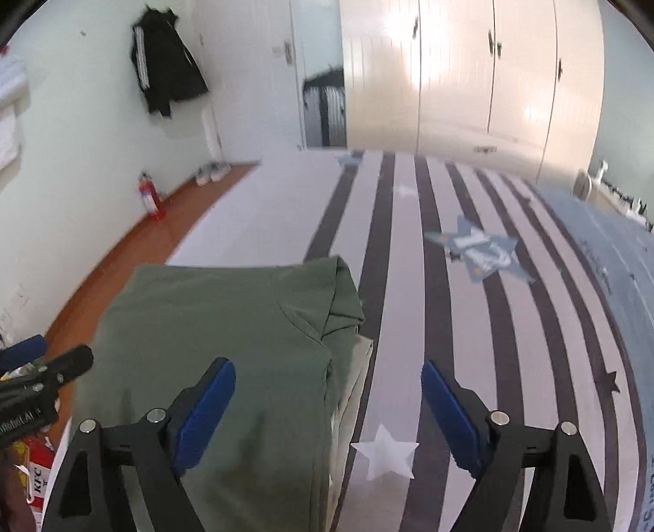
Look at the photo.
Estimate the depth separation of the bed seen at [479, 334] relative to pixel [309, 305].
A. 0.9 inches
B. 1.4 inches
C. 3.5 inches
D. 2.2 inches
C
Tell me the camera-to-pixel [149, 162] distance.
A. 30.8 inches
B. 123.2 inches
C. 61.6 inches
C
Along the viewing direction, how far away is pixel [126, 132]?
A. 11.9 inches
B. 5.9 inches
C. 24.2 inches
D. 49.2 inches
D
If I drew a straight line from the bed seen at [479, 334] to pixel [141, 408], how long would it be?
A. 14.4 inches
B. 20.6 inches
A
